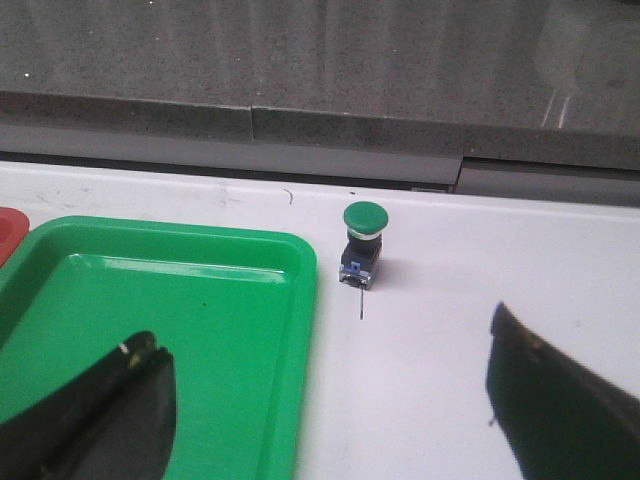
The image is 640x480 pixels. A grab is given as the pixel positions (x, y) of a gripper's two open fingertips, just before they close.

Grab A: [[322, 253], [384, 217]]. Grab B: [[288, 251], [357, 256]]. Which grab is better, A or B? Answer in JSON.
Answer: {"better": "A", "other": "finger_hits_object"}

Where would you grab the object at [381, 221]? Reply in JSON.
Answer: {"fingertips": [[329, 235], [396, 244]]}

